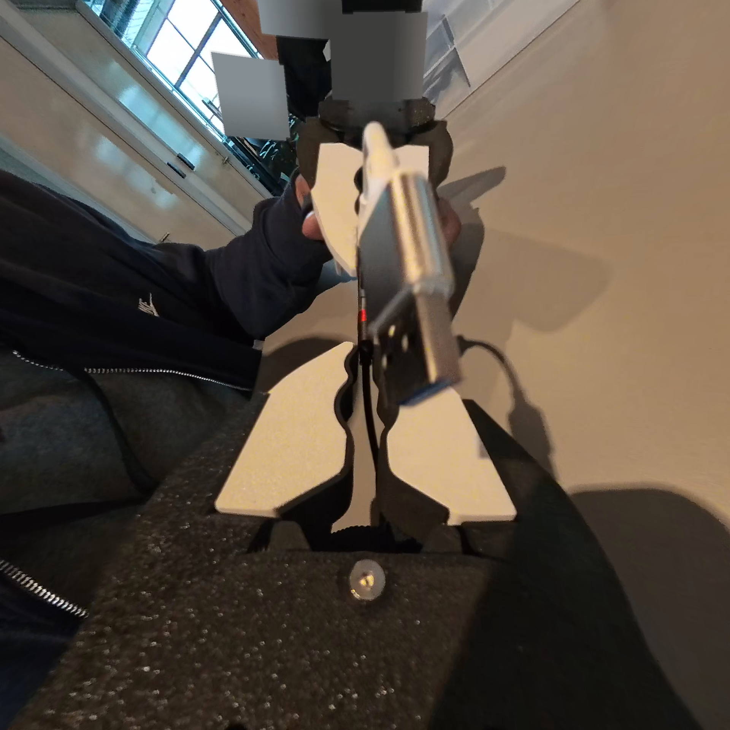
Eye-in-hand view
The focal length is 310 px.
The distance from the camera to the spot at (219, 723) is 37mm.
Between the spot at (308, 430) and the spot at (304, 649), the one more in the foreground is the spot at (304, 649).
Depth comparison of the spot at (271, 214) and the spot at (63, 120): the farther is the spot at (63, 120).
Of the two, the spot at (649, 152) and the spot at (557, 529), the one nearest the camera is the spot at (557, 529).
Taking depth into account, the spot at (557, 529) and the spot at (271, 214) are 320mm apart.
Measured in 3D, the distance from the spot at (304, 649) to the spot at (649, 152) is 272mm.
